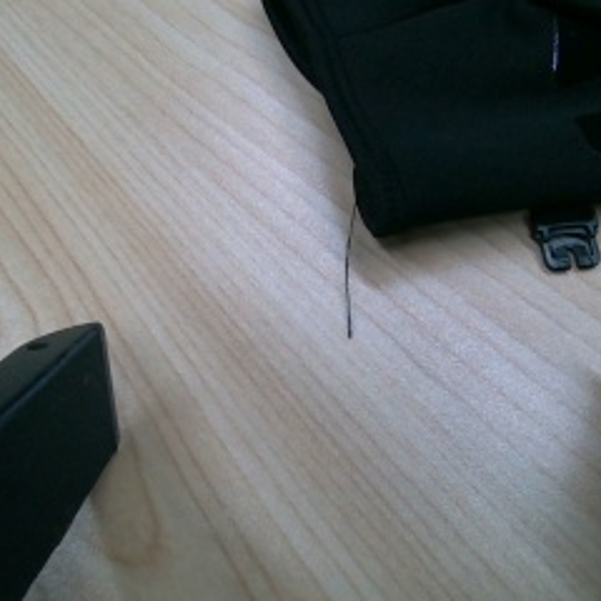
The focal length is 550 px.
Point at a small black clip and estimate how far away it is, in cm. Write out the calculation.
Position in the image: (562, 226)
Opposite edges: (538, 241), (595, 237)
Size in the image = sqrt((595 - 538)^2 + (241 - 237)^2) = 57 px
Real size ≈ 1.2 cm
Depth = focal length * real size / size in the image = 550 * 1.2 / 57 = 11.6 cm
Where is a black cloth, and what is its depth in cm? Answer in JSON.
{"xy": [514, 103], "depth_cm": 11.9}
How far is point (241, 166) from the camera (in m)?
0.12
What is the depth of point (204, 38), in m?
0.14
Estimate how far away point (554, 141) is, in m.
0.12
